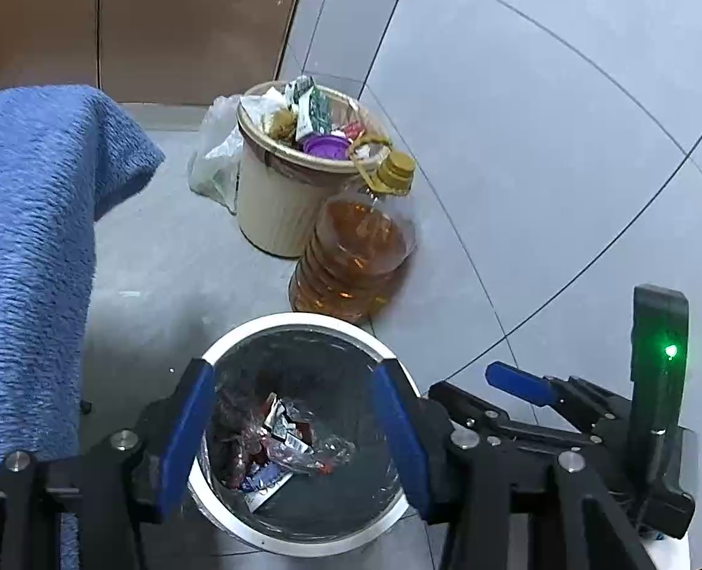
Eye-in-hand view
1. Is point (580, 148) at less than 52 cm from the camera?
yes
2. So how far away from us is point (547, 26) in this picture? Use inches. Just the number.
12.7
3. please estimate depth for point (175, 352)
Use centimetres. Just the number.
58.3
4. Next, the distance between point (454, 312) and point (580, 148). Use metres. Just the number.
0.289
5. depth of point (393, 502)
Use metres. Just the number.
0.325
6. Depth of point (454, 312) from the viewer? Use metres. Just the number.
0.536
